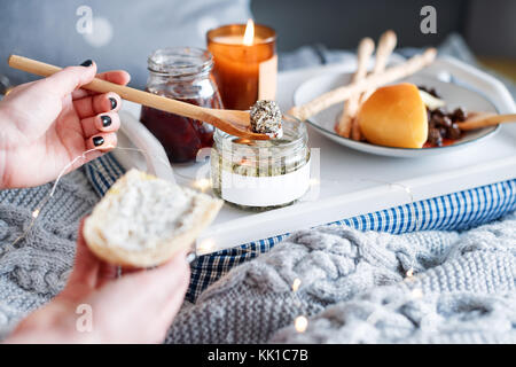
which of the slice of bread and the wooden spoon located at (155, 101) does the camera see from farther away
wooden spoon
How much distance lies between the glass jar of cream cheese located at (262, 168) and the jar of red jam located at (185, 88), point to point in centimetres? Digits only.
12.2
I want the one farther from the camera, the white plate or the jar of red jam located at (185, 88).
white plate
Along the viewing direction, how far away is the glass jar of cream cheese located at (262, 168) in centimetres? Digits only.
67.1
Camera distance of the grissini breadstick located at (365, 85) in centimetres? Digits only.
85.6
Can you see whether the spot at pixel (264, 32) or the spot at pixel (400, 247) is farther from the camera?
spot at pixel (264, 32)
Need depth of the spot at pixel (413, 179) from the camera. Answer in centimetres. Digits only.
74.1
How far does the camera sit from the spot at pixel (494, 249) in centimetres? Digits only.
67.0
